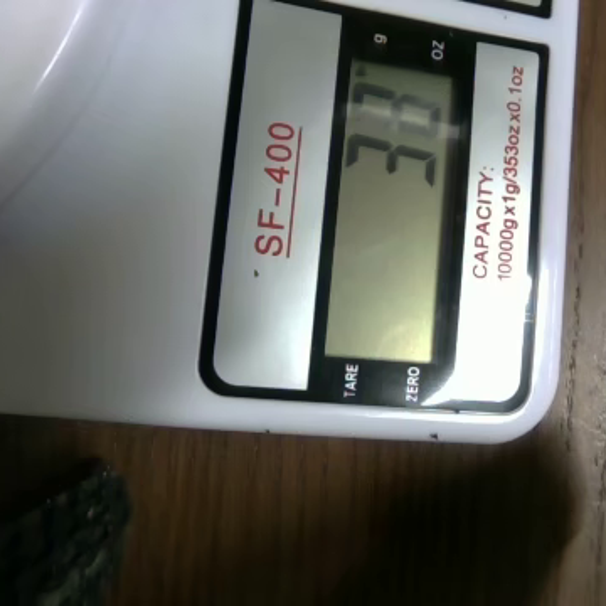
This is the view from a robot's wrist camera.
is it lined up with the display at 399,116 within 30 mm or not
No.

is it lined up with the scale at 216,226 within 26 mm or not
No.

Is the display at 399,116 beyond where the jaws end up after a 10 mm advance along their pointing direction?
Yes.

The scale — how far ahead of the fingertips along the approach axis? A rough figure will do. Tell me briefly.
15 mm.

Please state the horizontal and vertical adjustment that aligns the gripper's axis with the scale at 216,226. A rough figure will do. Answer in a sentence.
The alignment correction needed for the scale at 216,226 in the gripper frame is 27 mm to the left and 44 mm up.

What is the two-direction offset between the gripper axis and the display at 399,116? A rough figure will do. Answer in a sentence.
It's 3 mm to the right and 59 mm up in the gripper's frame.

